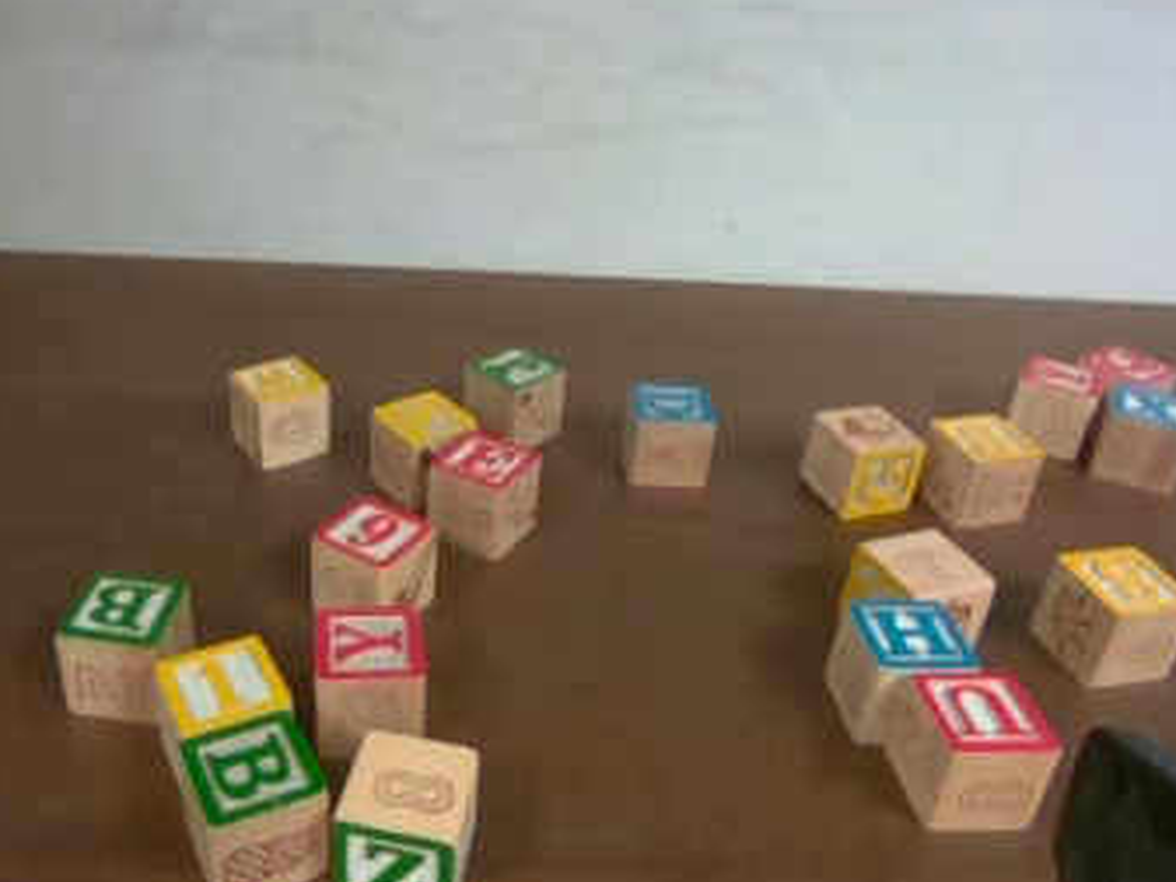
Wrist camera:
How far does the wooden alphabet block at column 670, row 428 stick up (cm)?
Its top is 3.1 cm up.
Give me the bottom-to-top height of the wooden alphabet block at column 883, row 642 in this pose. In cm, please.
It's 3.1 cm tall.
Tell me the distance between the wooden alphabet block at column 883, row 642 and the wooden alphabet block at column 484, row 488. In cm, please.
Roughly 13.7 cm in a straight line.
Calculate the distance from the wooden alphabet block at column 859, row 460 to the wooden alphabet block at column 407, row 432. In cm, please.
Estimated: 16.8 cm.
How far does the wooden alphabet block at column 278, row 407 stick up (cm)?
I'd say 3.1 cm.
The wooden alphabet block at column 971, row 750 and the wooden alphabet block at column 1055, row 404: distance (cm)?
That's roughly 22.9 cm.
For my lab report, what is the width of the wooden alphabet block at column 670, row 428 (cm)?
That'd be about 3.5 cm.
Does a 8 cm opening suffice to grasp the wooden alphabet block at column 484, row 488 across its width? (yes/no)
Yes
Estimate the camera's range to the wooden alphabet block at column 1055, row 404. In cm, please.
The depth is 46.8 cm.
